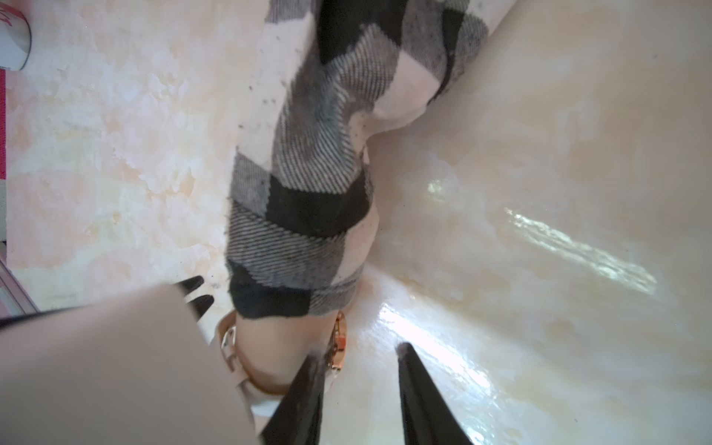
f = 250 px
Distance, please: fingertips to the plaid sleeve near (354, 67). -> 9.4 cm.
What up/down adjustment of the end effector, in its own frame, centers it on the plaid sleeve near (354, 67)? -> Up 9.2 cm.
